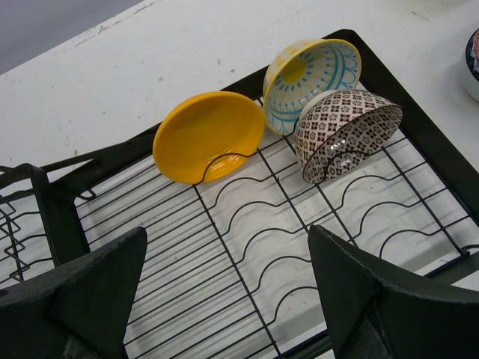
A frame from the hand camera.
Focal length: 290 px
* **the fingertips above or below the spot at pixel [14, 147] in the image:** Below.
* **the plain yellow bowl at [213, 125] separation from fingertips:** 8.1 inches.
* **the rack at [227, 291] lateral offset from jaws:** 0.4 inches to the left.
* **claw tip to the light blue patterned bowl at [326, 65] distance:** 10.9 inches.
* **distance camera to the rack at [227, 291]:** 13.3 inches.
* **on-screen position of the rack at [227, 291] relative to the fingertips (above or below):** Below.
